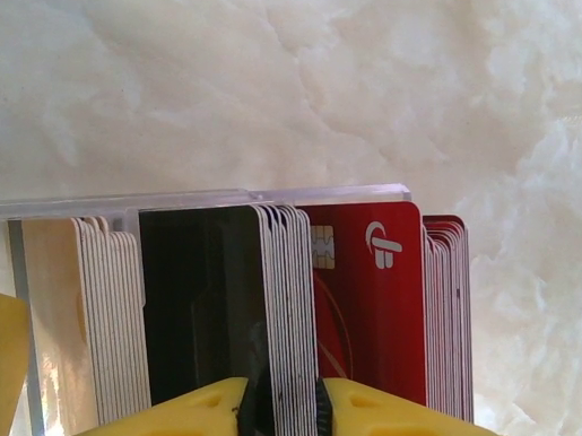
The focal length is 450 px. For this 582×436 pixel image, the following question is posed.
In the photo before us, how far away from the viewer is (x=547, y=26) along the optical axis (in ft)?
0.755

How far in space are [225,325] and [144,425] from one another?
2.8cm

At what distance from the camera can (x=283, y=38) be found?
0.167 m

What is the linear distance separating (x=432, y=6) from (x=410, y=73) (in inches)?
1.30

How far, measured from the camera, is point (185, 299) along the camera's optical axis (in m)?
0.095

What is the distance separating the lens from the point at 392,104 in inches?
7.45

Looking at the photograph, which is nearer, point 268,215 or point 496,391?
point 268,215

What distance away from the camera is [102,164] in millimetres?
141

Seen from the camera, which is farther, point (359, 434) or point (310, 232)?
point (310, 232)

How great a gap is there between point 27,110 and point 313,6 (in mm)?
108

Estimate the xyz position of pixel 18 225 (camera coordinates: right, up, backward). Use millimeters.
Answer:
(-79, -2, -126)

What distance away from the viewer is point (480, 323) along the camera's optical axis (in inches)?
8.43

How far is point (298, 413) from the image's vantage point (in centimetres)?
9.4

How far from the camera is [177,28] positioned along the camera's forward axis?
0.494 ft

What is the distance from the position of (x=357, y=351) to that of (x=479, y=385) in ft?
0.490

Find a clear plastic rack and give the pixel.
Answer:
[93, 205]

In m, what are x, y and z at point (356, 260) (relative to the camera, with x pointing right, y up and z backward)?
(0.014, -0.009, -0.099)

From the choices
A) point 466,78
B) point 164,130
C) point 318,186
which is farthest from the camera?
point 466,78
